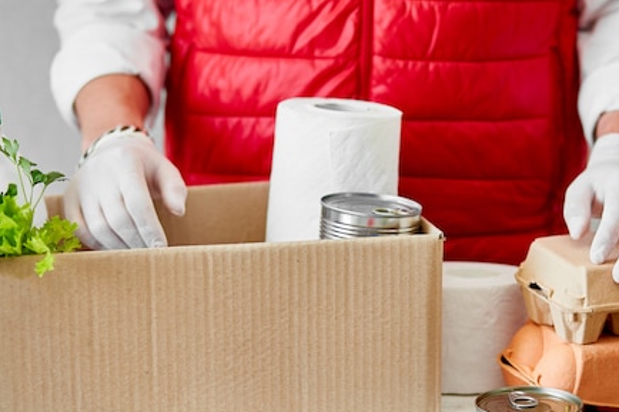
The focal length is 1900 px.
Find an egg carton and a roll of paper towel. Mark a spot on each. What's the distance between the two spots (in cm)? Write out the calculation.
Egg carton: at (596, 290), depth ≈ 159.1 cm
Roll of paper towel: at (328, 158), depth ≈ 165.2 cm
Offset across the image ≈ 25.4 cm
Depth offset = 165.2 - 159.1 = 6.1 cm
Total distance = √(offset across the image² + depth offset²) = √(25.4² + 6.1²) = 26.1 cm
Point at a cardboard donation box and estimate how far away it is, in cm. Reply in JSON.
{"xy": [208, 328], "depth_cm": 153.6}
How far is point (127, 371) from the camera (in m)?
1.52
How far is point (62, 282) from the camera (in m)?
1.50
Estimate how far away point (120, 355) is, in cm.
152.1
